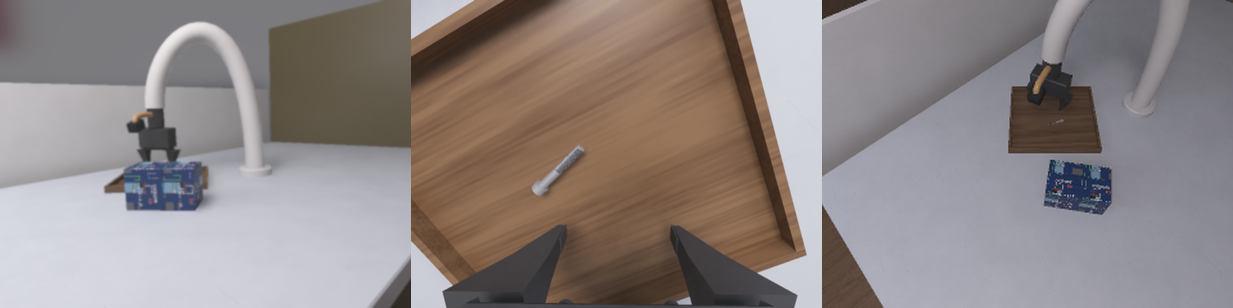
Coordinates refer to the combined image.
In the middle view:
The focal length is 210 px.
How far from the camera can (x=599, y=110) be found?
13.1 cm

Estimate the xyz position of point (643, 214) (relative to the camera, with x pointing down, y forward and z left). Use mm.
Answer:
(44, 153, -20)

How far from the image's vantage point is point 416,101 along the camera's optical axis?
12.8 centimetres

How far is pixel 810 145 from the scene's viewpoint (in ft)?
0.465

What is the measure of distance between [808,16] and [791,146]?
0.249 ft

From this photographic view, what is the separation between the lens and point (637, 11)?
4.53 inches

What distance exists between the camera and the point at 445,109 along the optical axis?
13.0 cm

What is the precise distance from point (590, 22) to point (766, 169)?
0.456 ft

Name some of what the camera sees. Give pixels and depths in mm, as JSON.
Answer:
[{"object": "tray", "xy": [634, 124], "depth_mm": 133}, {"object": "bolt", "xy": [557, 171], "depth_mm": 135}]

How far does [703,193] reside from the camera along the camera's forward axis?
14.8cm

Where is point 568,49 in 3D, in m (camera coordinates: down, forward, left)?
(-0.059, 0.120, 0.027)

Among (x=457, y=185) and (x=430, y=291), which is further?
(x=430, y=291)

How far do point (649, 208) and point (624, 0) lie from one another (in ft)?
0.419

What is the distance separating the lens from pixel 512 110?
0.427ft

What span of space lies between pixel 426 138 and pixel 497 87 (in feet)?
0.194

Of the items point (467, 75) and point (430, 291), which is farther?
point (430, 291)

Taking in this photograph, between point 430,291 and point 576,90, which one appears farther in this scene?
point 430,291

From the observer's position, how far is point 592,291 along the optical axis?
0.175 m
